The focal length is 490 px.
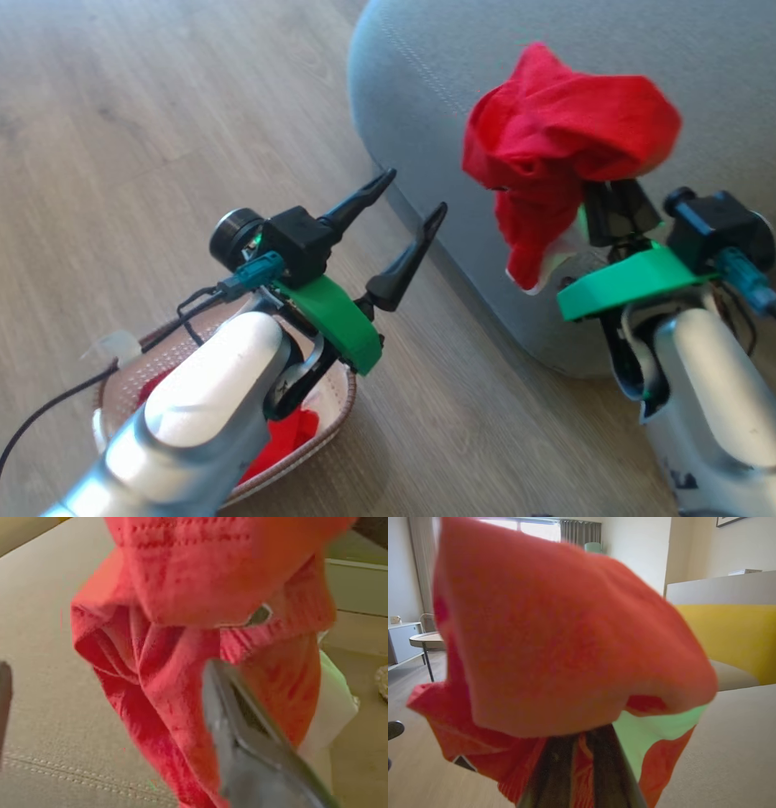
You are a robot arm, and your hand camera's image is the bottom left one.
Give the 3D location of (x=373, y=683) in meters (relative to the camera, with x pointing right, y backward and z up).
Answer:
(0.440, -1.290, -0.048)

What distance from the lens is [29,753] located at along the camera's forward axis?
1.370ft

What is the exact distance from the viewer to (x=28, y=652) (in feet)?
1.647

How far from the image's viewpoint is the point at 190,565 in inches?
5.10

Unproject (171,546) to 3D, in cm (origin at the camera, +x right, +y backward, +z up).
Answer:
(-0.6, -12.9, 3.2)

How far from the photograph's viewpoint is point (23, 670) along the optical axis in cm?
47.6

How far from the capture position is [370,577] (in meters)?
1.577

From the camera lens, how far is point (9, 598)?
1.992ft

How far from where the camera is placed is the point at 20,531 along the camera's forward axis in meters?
1.033

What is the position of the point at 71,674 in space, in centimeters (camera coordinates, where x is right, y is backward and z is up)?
(-12.4, -48.0, -1.2)

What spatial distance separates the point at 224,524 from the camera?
121 mm

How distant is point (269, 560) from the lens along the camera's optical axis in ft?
0.409
